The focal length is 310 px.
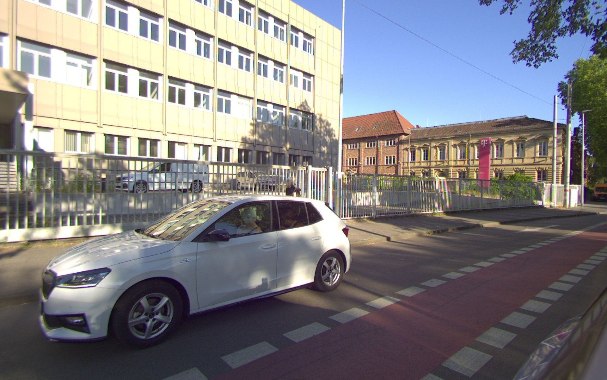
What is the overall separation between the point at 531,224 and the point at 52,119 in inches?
1112

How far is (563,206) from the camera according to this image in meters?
24.8

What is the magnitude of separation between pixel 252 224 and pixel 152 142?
30.6 metres

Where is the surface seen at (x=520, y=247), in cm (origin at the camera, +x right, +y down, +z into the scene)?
(576, 152, 819)

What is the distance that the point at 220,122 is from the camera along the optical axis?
3007 centimetres

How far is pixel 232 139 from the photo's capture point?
3089 cm

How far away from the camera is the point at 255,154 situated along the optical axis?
3299 centimetres

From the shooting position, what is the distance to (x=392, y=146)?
206ft

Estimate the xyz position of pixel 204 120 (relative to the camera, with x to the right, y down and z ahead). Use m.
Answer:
(-8.72, -5.79, 28.87)

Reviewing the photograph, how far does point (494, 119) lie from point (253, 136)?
4410 cm

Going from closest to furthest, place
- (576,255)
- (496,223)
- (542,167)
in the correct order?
(576,255), (496,223), (542,167)

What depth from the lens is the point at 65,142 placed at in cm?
2498

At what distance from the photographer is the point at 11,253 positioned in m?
6.04

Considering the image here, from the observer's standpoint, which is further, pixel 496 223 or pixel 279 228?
pixel 496 223

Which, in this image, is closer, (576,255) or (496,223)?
(576,255)

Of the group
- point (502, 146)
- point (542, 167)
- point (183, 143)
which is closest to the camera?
point (183, 143)

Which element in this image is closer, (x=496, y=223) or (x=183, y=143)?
(x=496, y=223)

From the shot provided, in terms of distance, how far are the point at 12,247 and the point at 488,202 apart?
75.7ft

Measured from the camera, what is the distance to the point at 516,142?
4819cm

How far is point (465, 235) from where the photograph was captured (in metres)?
10.4

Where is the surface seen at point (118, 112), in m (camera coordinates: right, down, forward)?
(-13.77, -5.35, 23.80)

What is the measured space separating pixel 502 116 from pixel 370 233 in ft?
183

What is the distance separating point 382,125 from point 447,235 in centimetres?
5850
